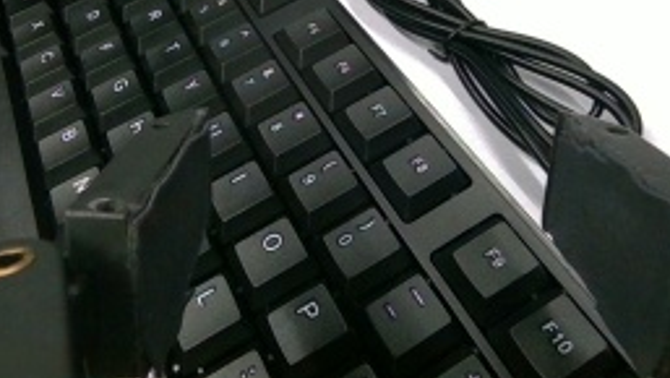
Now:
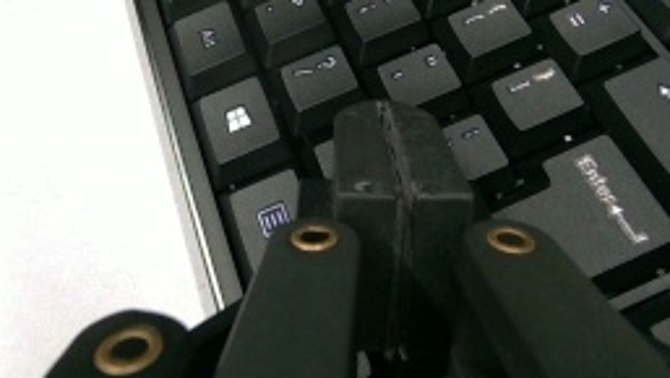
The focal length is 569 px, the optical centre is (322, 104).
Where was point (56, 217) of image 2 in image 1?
out of view
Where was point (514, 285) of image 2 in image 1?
on the gripper
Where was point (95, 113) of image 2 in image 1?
out of view
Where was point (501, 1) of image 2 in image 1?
[364, 373]
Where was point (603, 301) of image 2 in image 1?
on the gripper
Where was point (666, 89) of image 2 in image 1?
out of view
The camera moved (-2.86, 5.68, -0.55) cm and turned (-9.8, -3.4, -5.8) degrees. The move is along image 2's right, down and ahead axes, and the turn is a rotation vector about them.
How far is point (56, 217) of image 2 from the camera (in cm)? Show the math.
In image 1: out of view, so can't triangulate
Depth ≈ 13.8 cm
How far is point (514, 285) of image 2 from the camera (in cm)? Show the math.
In image 1: it moves with the camera, so can't triangulate
Depth ≈ 6.0 cm
